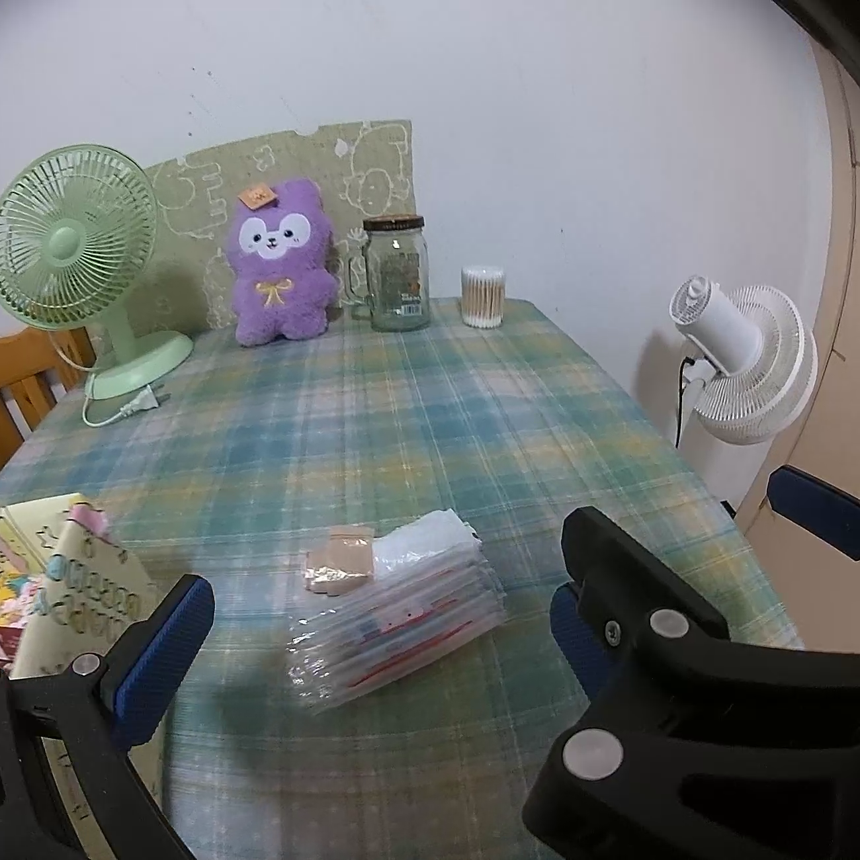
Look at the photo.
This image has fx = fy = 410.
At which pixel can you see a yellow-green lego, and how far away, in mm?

I can't tell, because I don't see any yellow-green lego.

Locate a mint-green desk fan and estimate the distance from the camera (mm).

[75, 245], 286 mm

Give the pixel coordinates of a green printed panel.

[369, 166]

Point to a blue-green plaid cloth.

[376, 411]

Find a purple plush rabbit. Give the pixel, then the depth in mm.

[280, 265], 438 mm

